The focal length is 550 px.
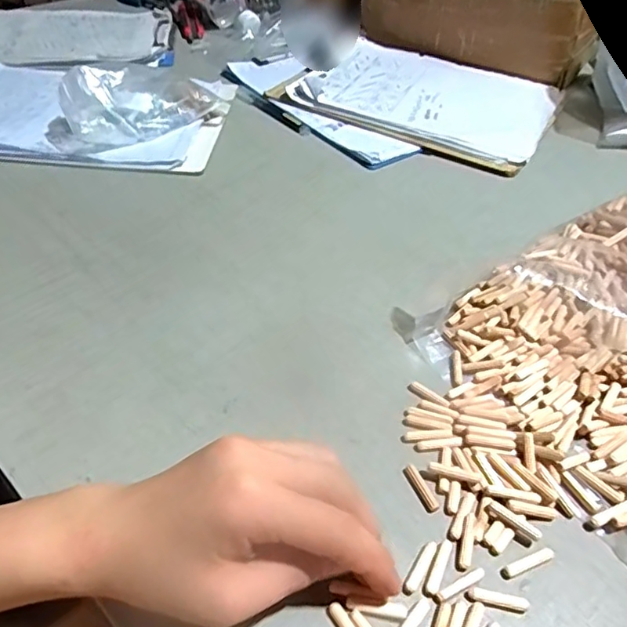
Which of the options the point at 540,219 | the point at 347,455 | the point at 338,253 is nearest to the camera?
the point at 347,455

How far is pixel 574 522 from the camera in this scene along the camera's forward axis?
0.31m

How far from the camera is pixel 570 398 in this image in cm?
36.7

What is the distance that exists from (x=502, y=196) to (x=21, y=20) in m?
0.80

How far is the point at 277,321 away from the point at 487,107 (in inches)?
17.79

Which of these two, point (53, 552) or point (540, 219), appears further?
point (540, 219)

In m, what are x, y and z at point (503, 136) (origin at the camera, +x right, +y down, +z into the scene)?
(0.222, -0.207, 0.643)

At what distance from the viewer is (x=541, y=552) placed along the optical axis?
298 mm

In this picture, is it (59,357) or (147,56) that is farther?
(147,56)

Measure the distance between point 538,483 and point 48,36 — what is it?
35.64 inches

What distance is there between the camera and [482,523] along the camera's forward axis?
30.6 cm

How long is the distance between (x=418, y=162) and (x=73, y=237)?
362 millimetres

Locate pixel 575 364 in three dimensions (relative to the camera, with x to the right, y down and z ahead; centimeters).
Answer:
(18.6, 3.6, 39.0)

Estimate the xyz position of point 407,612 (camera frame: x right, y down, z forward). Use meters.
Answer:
(0.046, 0.148, 0.272)

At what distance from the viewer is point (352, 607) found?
0.897ft

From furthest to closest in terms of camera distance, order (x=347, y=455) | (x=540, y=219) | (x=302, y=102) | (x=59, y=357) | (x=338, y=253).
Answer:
(x=302, y=102)
(x=540, y=219)
(x=338, y=253)
(x=59, y=357)
(x=347, y=455)

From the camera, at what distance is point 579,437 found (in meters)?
0.35

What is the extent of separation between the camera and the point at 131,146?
596 millimetres

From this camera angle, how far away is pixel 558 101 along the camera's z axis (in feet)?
2.39

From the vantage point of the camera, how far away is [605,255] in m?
0.45

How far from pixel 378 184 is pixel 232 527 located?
16.57 inches

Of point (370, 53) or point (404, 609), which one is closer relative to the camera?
point (404, 609)

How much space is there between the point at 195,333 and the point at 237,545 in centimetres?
19.9
